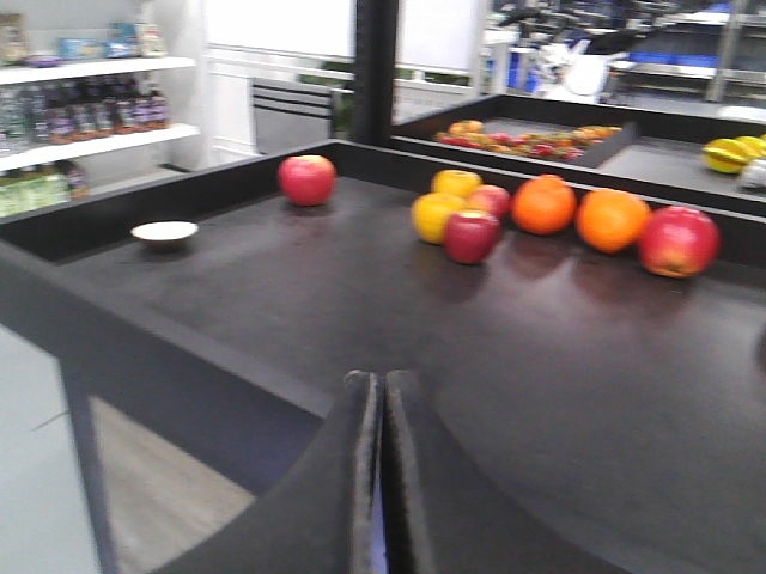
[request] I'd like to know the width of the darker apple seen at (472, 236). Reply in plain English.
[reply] I'd say 3.0 inches.
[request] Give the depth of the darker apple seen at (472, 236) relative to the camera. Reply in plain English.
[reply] Depth: 32.3 inches.
